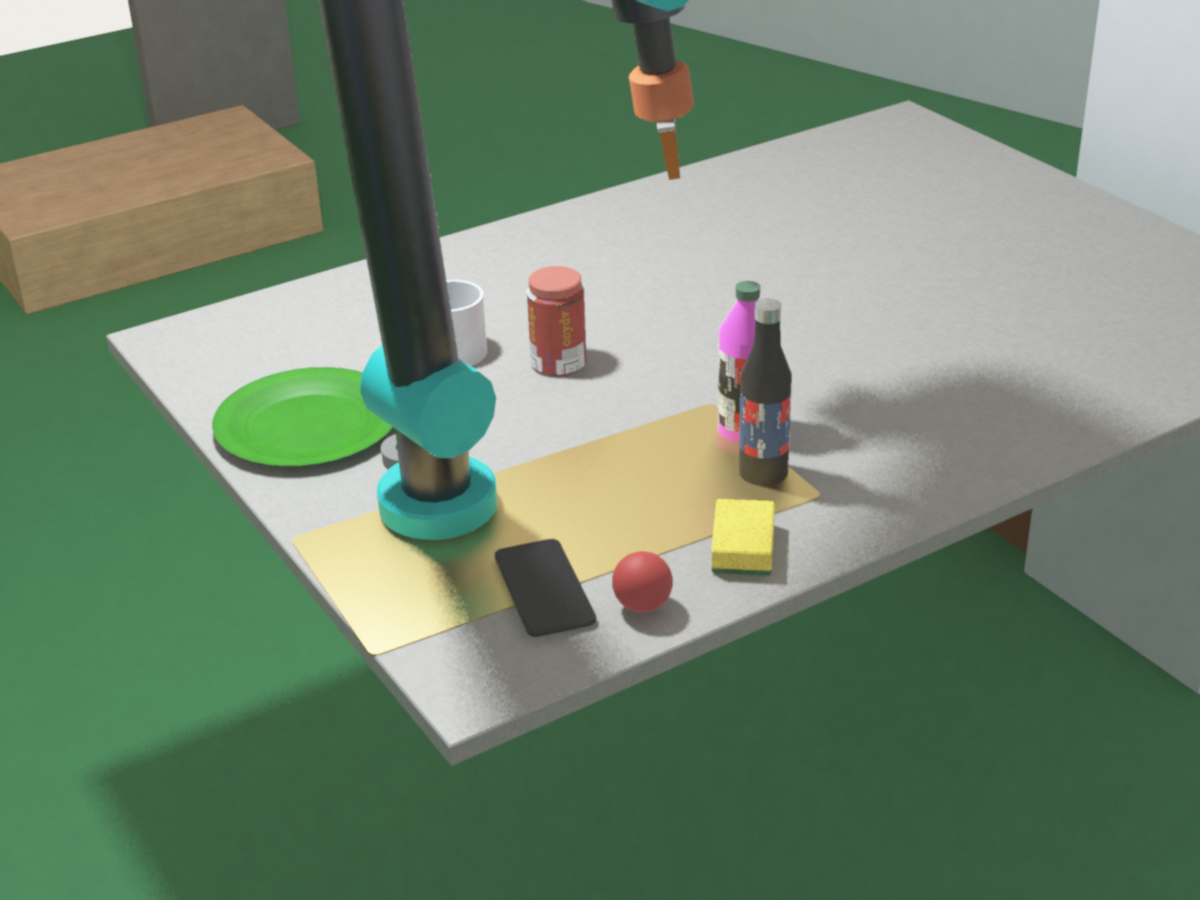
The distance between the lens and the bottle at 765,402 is two hundred four centimetres.
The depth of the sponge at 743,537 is one hundred ninety-six centimetres.
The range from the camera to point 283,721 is three hundred eleven centimetres.
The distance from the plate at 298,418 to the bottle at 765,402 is sixty-two centimetres.
